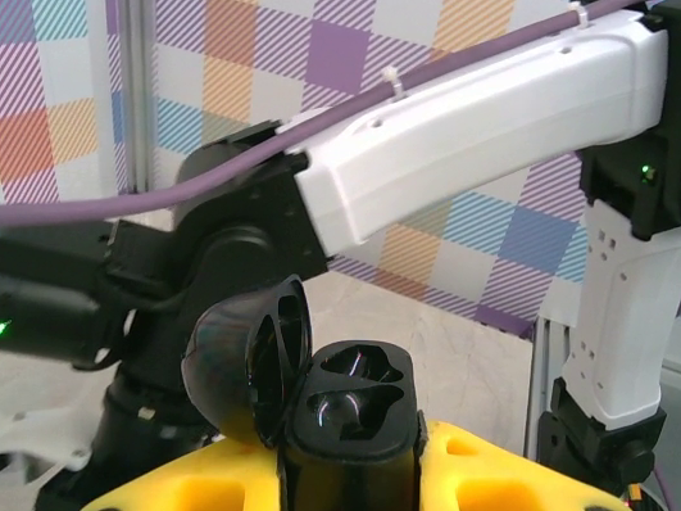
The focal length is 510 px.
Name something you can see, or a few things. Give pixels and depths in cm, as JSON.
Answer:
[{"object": "black charging case", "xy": [349, 469], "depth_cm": 6.6}]

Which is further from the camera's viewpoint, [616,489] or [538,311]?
[538,311]

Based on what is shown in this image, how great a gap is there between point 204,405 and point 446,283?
76.8cm

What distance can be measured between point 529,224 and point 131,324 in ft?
2.002

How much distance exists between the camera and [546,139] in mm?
240

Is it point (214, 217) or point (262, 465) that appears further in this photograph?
point (214, 217)

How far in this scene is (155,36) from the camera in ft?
2.701

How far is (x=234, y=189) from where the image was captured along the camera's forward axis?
21.0 cm

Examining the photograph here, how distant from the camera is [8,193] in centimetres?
70.4

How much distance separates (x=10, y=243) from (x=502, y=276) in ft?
2.246

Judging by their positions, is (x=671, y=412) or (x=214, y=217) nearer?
(x=214, y=217)

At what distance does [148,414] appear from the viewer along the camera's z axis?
0.253 metres

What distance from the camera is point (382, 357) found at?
10.1cm

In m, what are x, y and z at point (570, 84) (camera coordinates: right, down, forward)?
(0.104, -0.078, 0.227)

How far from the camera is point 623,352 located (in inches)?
14.03

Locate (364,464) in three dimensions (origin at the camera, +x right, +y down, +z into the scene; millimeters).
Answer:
(3, 27, 66)

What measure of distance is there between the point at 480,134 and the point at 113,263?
0.583ft

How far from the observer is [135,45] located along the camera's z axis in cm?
80.9
